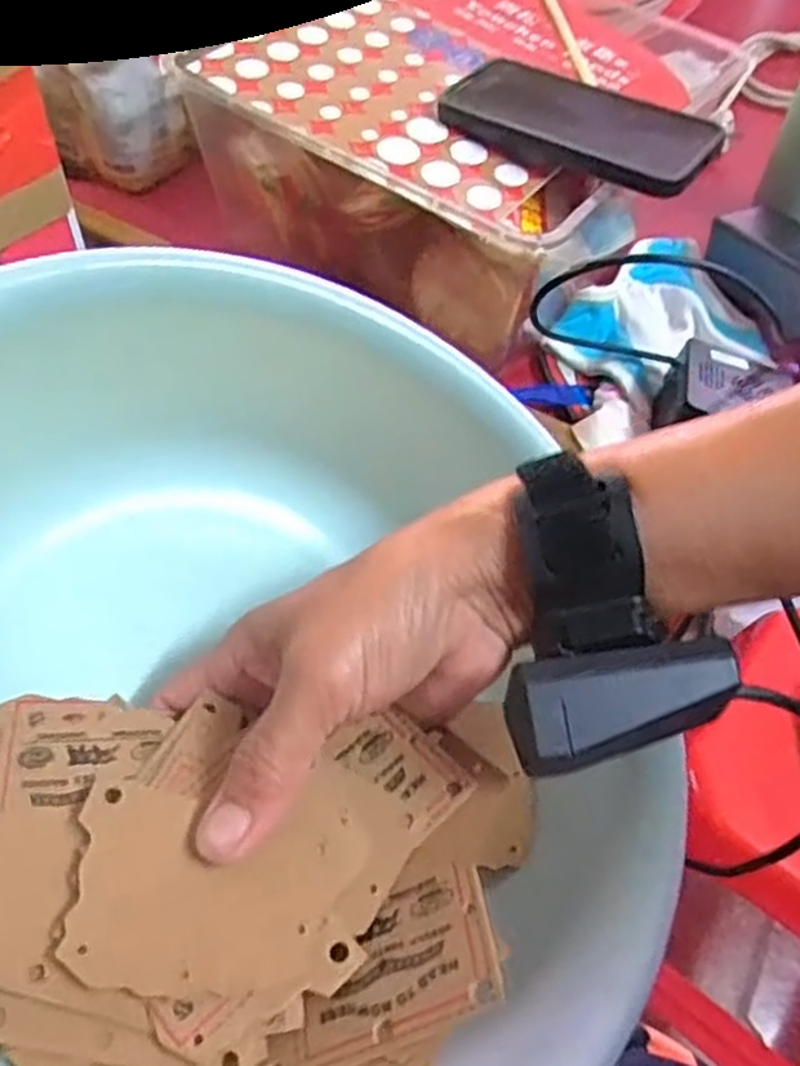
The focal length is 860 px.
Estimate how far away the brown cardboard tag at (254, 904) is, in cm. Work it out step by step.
Edges: (79, 880), (412, 847)
Real span across the view: about 10.2 cm
Span in pixels = sqrt((412 - 79)^2 + (880 - 847)^2) = 335 px
Depth = focal length * real span / span in pixels = 860 * 10.2 / 335 = 26.2 cm
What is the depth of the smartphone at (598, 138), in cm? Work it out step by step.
Edges: (443, 92), (704, 169)
Real span across the view: about 16.8 cm
Span in pixels = sqrt((704 - 443)^2 + (169 - 92)^2) = 272 px
Depth = focal length * real span / span in pixels = 860 * 16.8 / 272 = 53.1 cm
